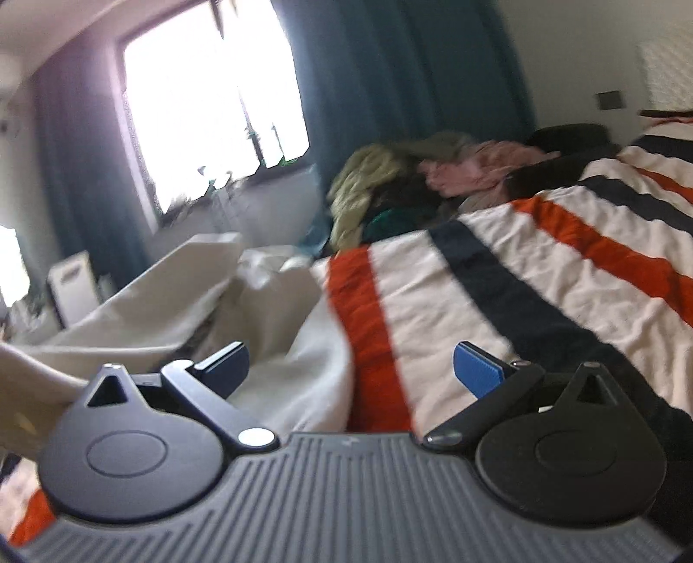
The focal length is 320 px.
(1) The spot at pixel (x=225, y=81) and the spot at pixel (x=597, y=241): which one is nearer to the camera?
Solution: The spot at pixel (x=597, y=241) is in front.
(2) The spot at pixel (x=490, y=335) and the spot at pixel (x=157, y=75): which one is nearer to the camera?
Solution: The spot at pixel (x=490, y=335) is in front.
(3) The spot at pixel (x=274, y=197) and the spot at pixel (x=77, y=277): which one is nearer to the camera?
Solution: The spot at pixel (x=77, y=277) is in front.
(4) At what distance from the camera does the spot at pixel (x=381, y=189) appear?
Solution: About 4.4 feet.
